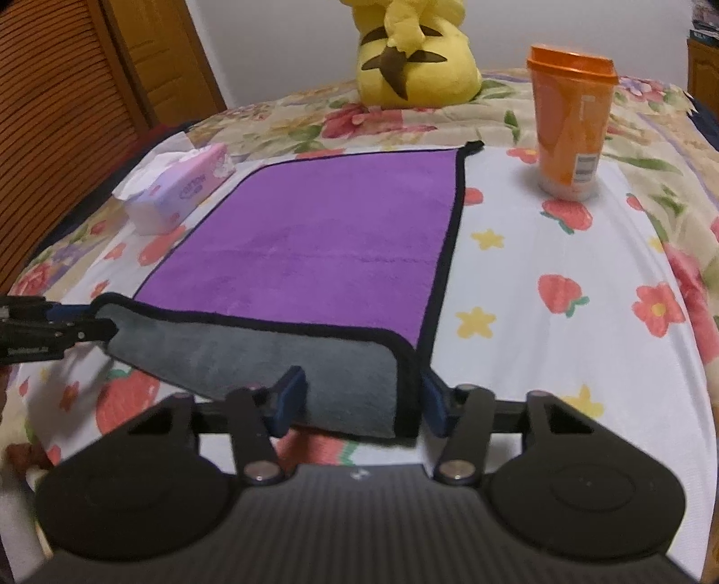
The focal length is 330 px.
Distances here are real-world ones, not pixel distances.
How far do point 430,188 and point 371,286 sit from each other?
13.0 cm

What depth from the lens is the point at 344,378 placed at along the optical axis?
0.15 meters

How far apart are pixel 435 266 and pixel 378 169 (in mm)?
172

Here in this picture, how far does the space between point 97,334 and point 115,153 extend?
2.686 feet

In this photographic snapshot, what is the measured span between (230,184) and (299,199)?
6.58 inches

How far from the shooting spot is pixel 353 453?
15.3 centimetres

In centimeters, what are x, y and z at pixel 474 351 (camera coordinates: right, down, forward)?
(6.3, 3.2, 17.7)

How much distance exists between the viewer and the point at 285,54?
1372 mm

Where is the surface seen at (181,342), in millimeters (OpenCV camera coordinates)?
(-130, 34, 213)

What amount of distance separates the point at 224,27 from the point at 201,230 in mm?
1774

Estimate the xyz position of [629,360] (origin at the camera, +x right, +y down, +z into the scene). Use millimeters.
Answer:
(154, 38, 143)

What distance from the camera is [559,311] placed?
0.18 m

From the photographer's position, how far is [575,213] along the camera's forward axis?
239mm

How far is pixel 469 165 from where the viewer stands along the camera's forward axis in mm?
323

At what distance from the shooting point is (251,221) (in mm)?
329

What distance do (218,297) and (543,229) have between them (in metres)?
0.27

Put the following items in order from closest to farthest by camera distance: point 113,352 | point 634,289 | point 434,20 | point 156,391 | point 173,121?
point 634,289
point 156,391
point 113,352
point 434,20
point 173,121

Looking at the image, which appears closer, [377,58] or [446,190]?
[446,190]

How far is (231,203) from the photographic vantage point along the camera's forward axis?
37.5cm

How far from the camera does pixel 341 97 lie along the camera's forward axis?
28.30 inches

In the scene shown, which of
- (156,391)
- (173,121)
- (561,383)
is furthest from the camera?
(173,121)

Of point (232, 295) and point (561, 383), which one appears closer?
point (561, 383)
